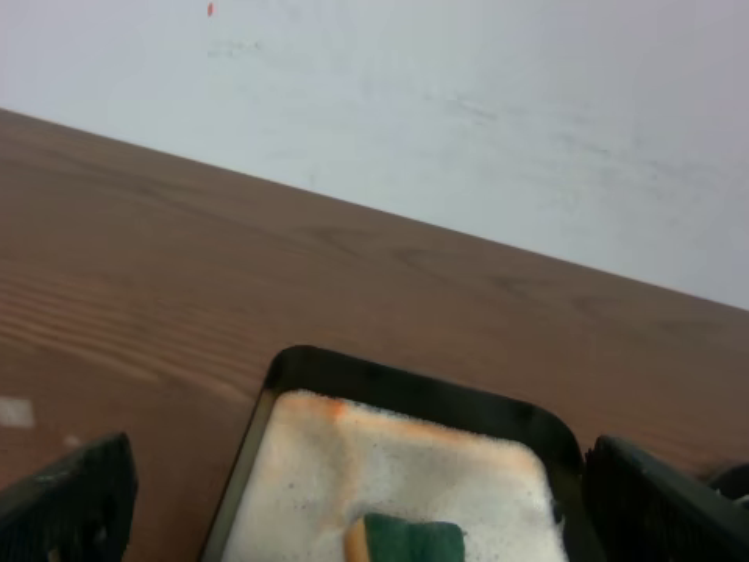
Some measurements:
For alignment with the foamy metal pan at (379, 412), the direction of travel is right.
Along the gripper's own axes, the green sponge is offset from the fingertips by 1.0cm right, 13.2cm down and 8.2cm forward.
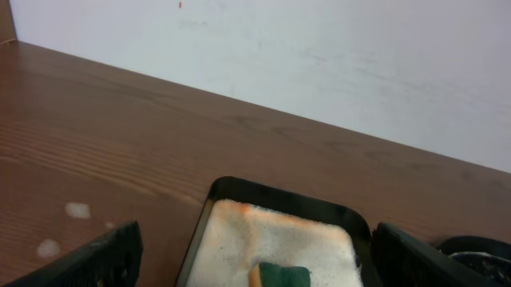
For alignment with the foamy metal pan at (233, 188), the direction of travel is left.
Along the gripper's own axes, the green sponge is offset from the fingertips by 1.0cm right, 13.2cm down and 8.2cm forward.
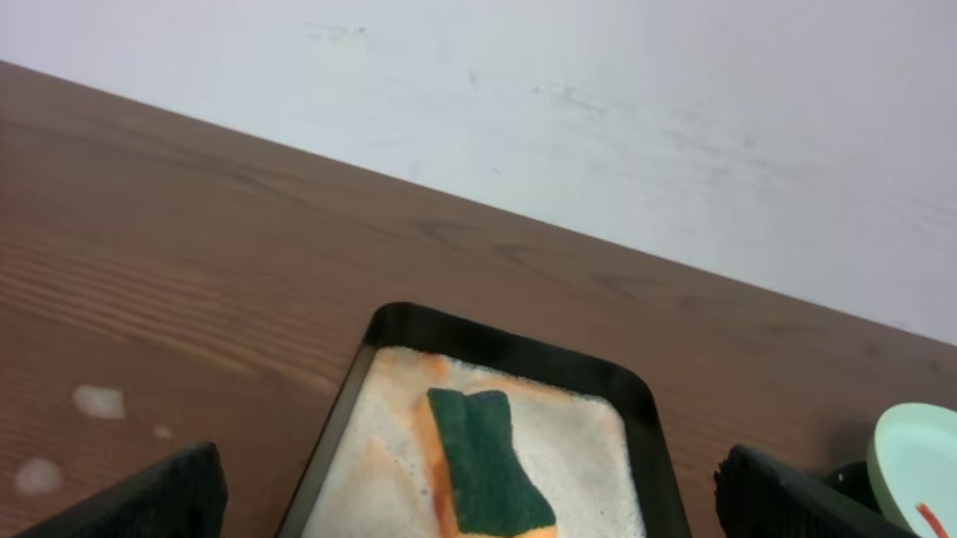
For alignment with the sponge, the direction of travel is right.
